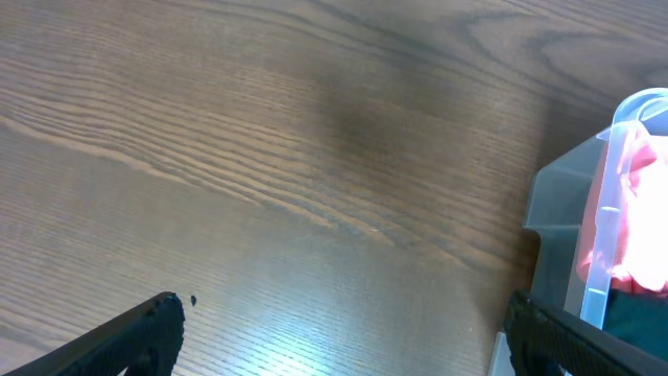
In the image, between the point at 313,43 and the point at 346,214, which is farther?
the point at 313,43

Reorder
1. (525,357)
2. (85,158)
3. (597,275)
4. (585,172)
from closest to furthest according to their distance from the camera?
(525,357) → (597,275) → (585,172) → (85,158)

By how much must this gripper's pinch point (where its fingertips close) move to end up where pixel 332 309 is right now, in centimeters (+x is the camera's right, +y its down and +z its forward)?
(-0.2, 8.4, 23.4)

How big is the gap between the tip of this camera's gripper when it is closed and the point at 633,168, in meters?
0.225

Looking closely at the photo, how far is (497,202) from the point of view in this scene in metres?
0.344

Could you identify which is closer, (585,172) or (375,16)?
(585,172)

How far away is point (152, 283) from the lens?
0.338 m

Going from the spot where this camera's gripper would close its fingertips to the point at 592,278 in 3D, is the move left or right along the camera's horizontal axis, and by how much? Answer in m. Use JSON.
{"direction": "right", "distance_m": 0.154}

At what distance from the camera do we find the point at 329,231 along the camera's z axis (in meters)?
0.343

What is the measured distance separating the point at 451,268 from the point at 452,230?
0.125 ft

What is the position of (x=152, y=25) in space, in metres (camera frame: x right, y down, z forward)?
(-0.212, -0.189, 0.390)

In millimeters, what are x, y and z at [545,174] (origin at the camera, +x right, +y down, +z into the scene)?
(215, -14, 344)

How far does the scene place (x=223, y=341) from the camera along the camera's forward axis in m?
0.327

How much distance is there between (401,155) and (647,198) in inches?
7.82

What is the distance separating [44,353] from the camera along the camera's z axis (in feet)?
1.080

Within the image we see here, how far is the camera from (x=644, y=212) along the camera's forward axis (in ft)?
0.657

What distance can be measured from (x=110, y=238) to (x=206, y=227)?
101 mm

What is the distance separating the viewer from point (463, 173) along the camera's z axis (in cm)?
35.0

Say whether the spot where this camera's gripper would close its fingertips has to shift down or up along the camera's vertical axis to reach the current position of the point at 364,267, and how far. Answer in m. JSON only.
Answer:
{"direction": "down", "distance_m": 0.044}

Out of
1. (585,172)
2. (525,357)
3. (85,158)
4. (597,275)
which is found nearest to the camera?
(525,357)

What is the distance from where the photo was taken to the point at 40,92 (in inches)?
14.89

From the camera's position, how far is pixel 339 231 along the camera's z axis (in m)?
0.343

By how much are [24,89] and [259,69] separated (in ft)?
0.879

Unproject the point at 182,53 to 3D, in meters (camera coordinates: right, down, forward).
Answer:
(-0.174, -0.153, 0.382)

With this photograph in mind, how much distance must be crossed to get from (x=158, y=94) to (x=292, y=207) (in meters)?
0.199

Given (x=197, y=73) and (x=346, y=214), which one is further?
(x=197, y=73)

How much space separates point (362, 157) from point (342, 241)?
90 millimetres
